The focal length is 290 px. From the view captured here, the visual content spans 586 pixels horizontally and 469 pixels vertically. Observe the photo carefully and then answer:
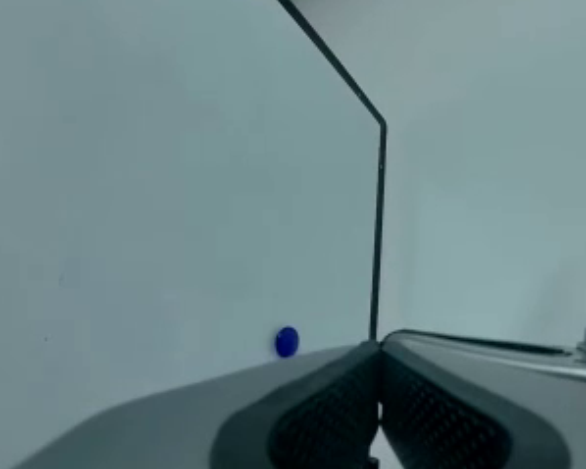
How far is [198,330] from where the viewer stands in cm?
22.5

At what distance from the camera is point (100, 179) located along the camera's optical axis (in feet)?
0.585

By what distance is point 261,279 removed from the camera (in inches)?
10.76

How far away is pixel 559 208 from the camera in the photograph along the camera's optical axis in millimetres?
313

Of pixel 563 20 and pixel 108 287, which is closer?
pixel 108 287

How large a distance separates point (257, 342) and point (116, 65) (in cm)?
24.0

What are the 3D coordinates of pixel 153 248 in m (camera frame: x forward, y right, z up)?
(0.204, -0.095, -0.010)

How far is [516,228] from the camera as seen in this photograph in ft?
1.164

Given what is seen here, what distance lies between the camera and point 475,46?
0.473 metres

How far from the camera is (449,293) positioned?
0.405m

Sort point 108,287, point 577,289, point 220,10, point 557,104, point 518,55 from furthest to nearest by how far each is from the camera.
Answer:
point 518,55, point 557,104, point 577,289, point 220,10, point 108,287

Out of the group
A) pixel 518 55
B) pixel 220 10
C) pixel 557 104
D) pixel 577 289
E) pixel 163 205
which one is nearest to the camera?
pixel 163 205

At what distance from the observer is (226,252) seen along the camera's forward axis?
248mm

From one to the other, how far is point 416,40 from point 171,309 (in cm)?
75.9

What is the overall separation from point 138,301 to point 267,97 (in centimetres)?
21.6

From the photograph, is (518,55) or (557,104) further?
(518,55)

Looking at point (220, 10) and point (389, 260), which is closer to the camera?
point (220, 10)

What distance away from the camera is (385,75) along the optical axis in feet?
2.062

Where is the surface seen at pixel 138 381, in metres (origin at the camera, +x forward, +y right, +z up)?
(0.187, -0.104, -0.096)

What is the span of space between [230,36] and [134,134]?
138mm

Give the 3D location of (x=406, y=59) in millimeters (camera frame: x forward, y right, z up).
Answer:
(597, 257, 422)

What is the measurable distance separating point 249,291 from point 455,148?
42.8 cm

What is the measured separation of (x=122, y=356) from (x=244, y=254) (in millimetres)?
120
